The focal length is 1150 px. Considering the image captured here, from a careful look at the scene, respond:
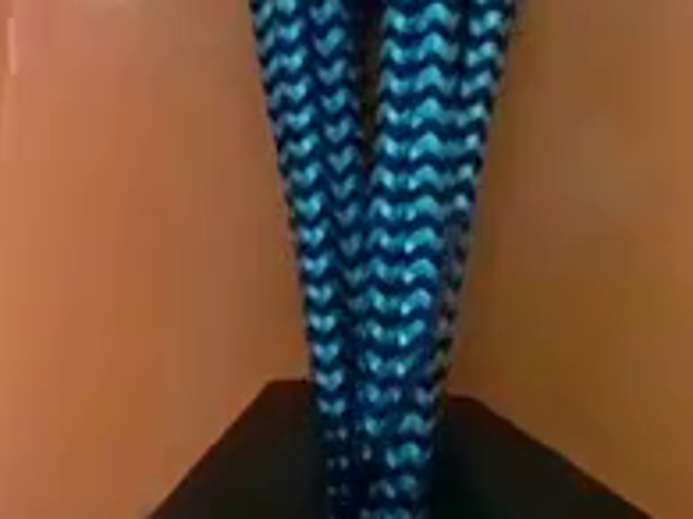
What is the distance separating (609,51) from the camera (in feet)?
0.325

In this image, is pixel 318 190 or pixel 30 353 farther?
pixel 30 353

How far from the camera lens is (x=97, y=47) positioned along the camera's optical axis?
0.112 metres

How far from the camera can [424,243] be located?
9.4 cm

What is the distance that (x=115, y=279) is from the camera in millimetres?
117

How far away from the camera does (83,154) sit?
0.115 m

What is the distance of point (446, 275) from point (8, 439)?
2.17 inches

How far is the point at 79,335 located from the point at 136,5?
34 mm

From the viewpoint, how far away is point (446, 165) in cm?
9.4

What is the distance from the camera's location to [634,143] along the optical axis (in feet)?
0.327

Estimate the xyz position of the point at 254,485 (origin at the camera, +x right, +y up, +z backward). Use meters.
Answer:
(-0.007, -0.017, -0.085)

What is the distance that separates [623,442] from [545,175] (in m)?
0.025

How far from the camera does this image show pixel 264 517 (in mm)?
78

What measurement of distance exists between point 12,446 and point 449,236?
0.186 feet

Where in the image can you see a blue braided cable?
(382, 55)

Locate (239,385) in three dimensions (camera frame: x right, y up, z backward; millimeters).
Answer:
(-11, -12, -114)

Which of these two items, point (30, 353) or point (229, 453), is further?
point (30, 353)
